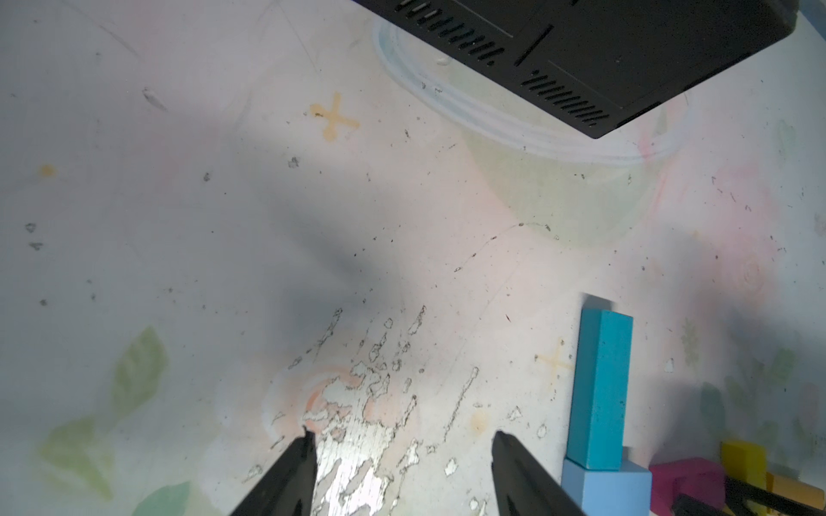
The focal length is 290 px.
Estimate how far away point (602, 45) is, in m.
0.142
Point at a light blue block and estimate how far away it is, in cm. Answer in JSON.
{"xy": [603, 348], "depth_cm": 17.6}
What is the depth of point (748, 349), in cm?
25.0
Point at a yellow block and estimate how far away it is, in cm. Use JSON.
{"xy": [744, 456], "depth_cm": 21.6}
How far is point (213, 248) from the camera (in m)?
0.126
